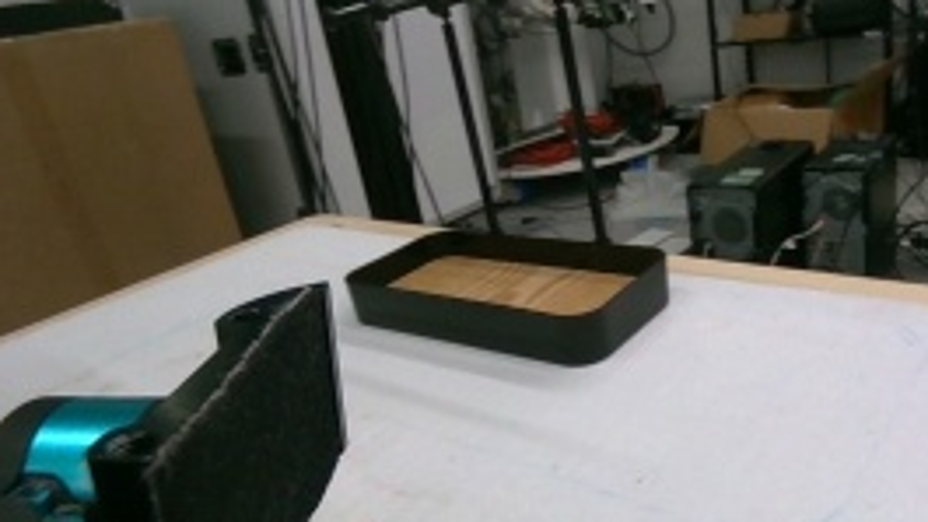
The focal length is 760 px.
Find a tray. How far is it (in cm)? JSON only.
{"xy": [569, 289], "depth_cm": 47.3}
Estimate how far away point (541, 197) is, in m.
3.045
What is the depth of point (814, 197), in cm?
174.9
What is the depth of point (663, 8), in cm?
336.3
